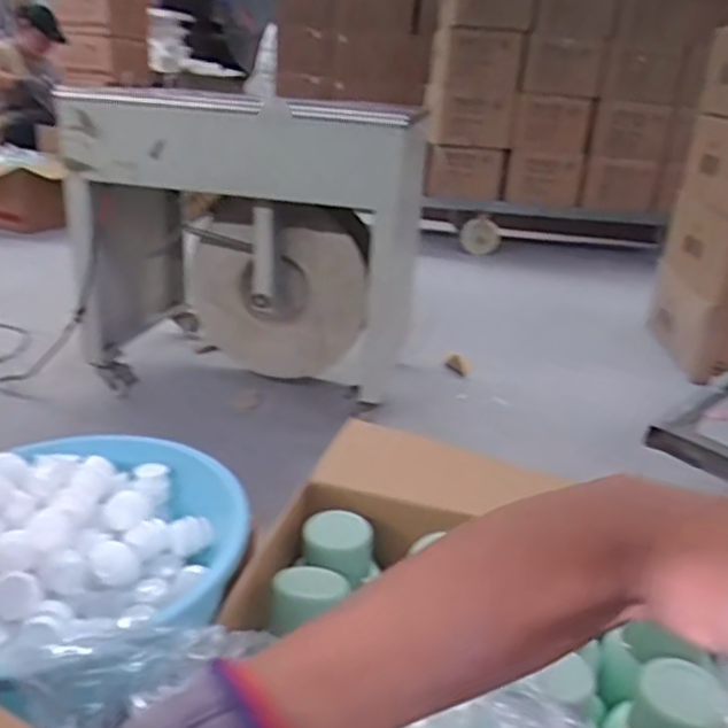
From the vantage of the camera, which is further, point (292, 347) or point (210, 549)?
point (292, 347)

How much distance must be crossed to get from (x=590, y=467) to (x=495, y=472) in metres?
0.84

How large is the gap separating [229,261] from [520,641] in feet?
6.02

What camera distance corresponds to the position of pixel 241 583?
0.83 m

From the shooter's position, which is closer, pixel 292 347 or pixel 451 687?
pixel 451 687

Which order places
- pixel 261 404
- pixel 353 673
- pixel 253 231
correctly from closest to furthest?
pixel 353 673 → pixel 253 231 → pixel 261 404

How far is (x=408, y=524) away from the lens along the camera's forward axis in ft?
2.93

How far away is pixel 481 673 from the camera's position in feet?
0.92

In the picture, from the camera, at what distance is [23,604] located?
2.139ft

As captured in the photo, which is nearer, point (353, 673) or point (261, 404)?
point (353, 673)

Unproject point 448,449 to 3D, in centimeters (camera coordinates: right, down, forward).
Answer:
(13.6, 13.8, 109.8)

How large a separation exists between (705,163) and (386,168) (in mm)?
1067

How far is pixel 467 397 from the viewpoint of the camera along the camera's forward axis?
6.386 ft

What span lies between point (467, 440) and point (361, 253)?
0.65 m

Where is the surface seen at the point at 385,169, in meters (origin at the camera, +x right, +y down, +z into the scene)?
(0.046, -0.423, 1.477)

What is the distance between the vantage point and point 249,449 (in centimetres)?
172.5

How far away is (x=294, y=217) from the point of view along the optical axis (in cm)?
158.1

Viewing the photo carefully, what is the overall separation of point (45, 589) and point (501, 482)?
666 mm

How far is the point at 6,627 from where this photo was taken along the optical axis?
24.99 inches

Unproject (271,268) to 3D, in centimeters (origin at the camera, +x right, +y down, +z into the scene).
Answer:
(-22.1, -22.9, 162.6)

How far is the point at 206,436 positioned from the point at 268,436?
171 millimetres

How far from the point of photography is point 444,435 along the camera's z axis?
6.455 feet

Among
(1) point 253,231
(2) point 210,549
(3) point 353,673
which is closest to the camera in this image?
(3) point 353,673
